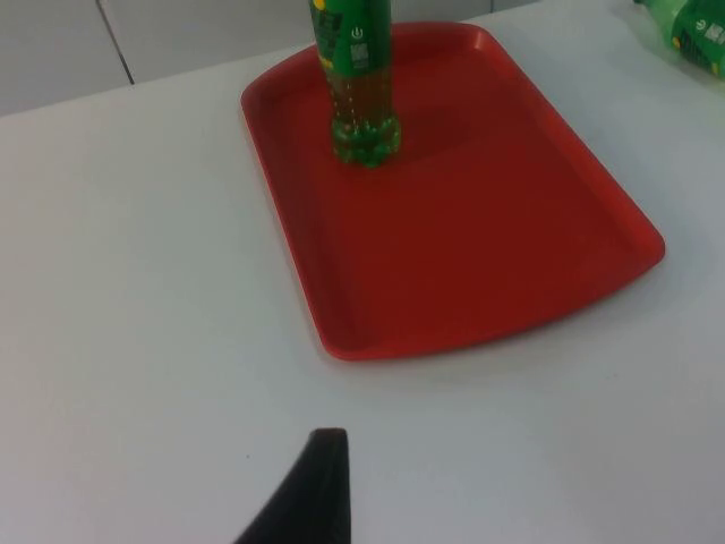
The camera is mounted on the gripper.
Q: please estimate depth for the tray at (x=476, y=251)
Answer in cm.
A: 52.6
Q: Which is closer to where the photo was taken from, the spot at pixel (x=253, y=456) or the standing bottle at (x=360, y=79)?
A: spot at pixel (x=253, y=456)
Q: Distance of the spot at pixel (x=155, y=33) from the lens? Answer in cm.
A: 68.1
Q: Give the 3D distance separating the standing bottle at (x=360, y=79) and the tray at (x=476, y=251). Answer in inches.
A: 6.1
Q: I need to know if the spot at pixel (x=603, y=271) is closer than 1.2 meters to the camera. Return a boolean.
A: true
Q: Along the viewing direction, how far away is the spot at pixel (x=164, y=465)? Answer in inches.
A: 17.3
